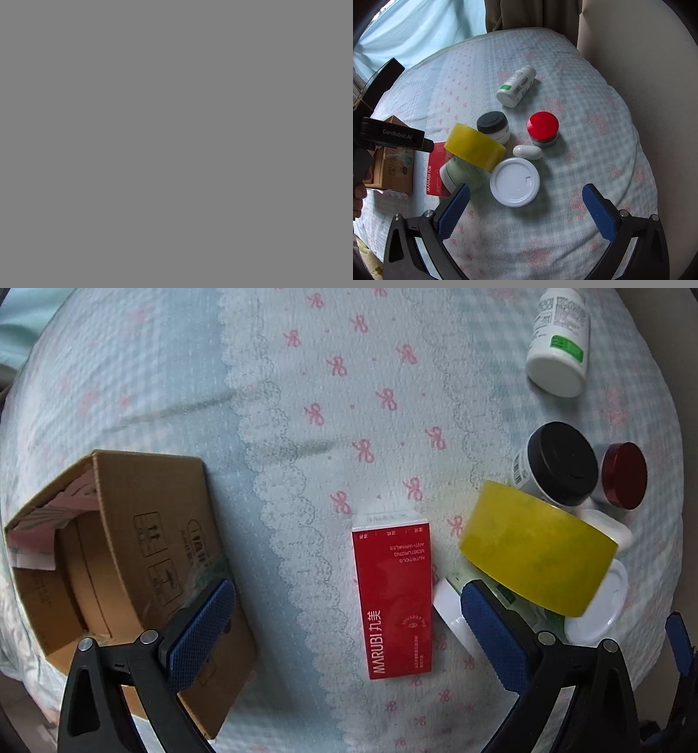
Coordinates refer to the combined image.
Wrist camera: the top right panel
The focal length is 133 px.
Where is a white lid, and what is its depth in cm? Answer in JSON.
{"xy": [515, 182], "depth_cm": 17.3}
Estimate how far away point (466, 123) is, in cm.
27.2
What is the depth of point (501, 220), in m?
0.197
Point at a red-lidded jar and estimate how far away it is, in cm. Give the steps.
Location: (543, 129)
Edge pixels: (540, 111), (545, 147)
Size in the image = sqrt((545 - 540)^2 + (147 - 111)^2) = 36 px
Real size: about 6.2 cm
Distance from the camera = focal length * real size / size in the image = 133 * 6.2 / 36 = 22.9 cm
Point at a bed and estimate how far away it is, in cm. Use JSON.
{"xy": [590, 150], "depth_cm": 22.8}
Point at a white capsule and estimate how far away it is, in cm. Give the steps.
Location: (528, 151)
Edge pixels: (512, 151), (542, 153)
Size in the image = sqrt((542 - 512)^2 + (153 - 151)^2) = 30 px
Real size: about 4.5 cm
Distance from the camera = focal length * real size / size in the image = 133 * 4.5 / 30 = 19.9 cm
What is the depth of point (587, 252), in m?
0.156
